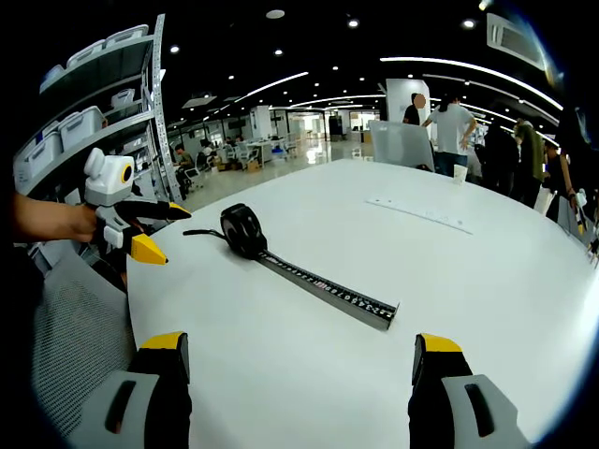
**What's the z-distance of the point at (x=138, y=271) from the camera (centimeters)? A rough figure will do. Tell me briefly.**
The point at (x=138, y=271) appears at a camera distance of 33 centimeters.

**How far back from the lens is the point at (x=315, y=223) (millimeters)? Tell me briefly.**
The point at (x=315, y=223) lies at roughly 414 millimeters from the camera.

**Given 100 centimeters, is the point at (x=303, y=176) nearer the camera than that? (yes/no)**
yes

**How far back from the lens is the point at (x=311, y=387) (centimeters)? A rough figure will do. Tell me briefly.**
Along the camera's viewing axis, the point at (x=311, y=387) is 14 centimeters out.

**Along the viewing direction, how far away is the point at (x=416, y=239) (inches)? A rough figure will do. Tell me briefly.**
The depth of the point at (x=416, y=239) is 13 inches.

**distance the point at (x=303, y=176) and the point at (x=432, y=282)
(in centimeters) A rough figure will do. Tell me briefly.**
Measured in 3D, the distance from the point at (x=303, y=176) to the point at (x=432, y=282) is 65 centimeters.

